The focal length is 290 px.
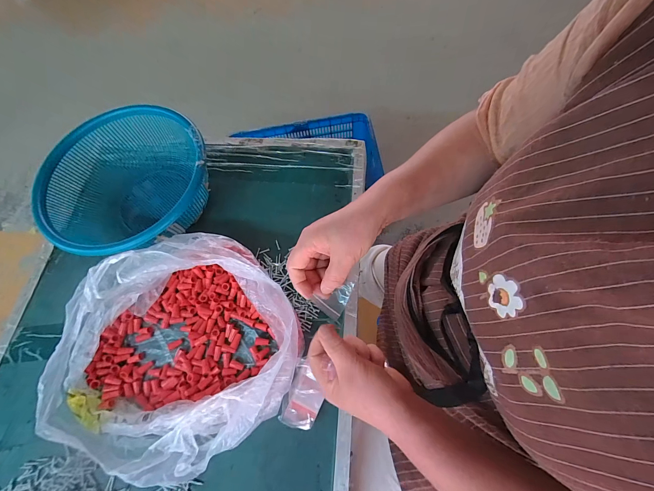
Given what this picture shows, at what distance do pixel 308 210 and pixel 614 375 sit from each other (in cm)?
46.1

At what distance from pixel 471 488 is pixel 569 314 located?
18.9cm

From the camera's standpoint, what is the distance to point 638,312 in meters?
0.137

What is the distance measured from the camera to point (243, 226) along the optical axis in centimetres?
55.6

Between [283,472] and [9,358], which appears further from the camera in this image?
[9,358]

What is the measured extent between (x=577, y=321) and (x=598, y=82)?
0.521 feet

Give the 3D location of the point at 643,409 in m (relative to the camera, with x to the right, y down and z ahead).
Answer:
(0.162, 0.084, 0.148)

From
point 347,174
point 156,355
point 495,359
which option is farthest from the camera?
point 347,174

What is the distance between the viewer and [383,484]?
1.349ft

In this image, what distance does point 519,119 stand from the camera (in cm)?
27.2

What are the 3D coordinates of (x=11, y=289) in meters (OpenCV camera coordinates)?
(-1.469, 0.204, 1.350)

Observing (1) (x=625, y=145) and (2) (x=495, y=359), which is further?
(2) (x=495, y=359)

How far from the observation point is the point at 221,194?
57.8 centimetres

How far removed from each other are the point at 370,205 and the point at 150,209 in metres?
0.474

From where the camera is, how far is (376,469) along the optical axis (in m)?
0.414

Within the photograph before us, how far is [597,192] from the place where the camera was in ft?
0.575

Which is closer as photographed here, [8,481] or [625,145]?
[625,145]

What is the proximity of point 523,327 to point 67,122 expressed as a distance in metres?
2.630

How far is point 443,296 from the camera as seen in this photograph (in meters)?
0.346

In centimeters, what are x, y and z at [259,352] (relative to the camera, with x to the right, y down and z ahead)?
(-10.5, 16.7, 45.3)

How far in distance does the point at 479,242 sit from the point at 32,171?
2.455 metres

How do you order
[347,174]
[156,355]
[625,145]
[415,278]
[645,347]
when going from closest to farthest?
[645,347], [625,145], [415,278], [156,355], [347,174]

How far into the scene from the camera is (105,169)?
0.562 metres
